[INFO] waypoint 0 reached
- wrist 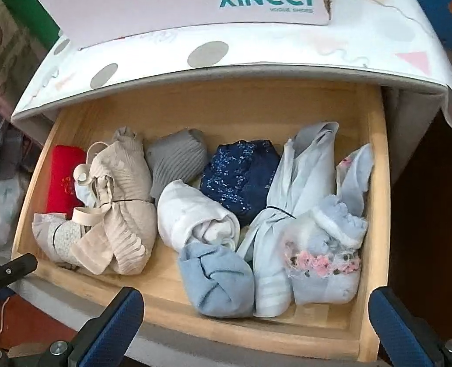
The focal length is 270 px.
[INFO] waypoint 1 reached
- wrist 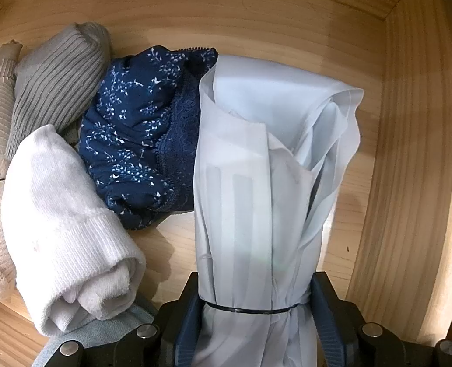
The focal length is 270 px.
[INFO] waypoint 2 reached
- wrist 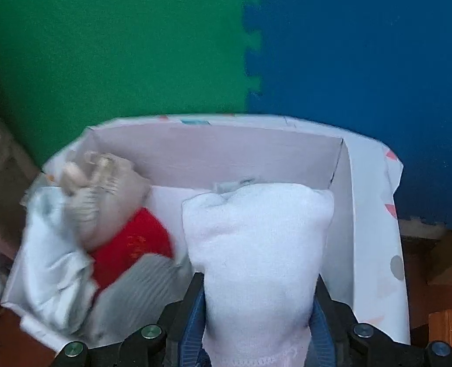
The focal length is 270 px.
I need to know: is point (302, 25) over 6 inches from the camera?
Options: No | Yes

Yes

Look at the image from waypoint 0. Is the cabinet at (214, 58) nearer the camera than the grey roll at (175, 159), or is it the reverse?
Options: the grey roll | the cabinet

the cabinet

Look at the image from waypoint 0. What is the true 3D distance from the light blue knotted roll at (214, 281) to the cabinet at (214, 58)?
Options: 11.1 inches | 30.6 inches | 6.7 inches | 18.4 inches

6.7 inches

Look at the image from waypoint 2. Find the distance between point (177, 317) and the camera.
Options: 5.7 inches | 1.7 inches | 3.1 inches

3.1 inches

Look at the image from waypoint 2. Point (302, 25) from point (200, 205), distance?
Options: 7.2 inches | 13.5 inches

13.5 inches

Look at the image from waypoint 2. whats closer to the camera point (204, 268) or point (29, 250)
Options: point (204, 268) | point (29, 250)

point (204, 268)

